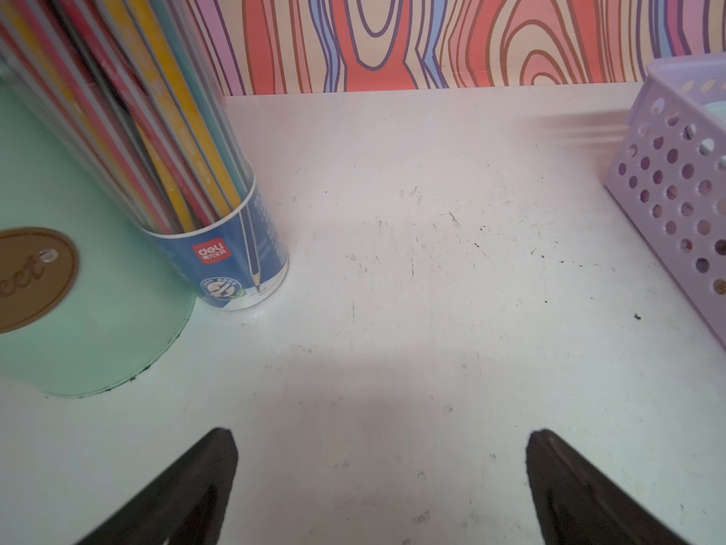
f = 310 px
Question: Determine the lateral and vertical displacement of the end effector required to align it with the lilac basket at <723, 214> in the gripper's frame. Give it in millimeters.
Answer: You'd move 186mm right and 39mm up.

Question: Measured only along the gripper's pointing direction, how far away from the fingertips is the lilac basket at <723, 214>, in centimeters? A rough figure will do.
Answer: 10cm in the pointing direction.

